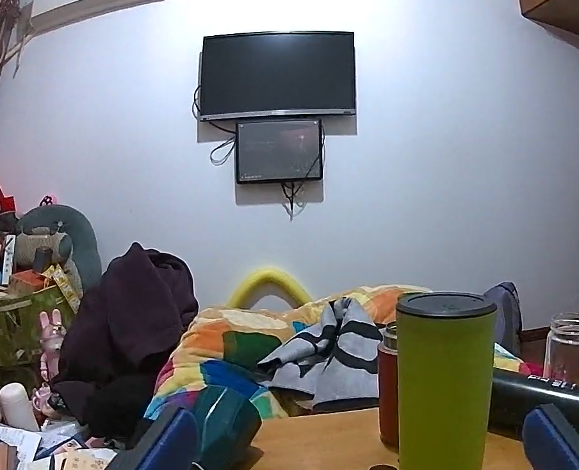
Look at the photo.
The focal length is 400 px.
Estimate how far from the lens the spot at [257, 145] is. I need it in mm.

1905 mm.

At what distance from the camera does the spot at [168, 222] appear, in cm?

196.2 cm.

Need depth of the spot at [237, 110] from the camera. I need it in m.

1.859 m.

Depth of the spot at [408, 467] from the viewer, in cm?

23.0 cm.

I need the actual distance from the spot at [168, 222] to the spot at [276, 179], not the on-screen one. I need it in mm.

588 mm.

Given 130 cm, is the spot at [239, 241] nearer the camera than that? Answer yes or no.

No.

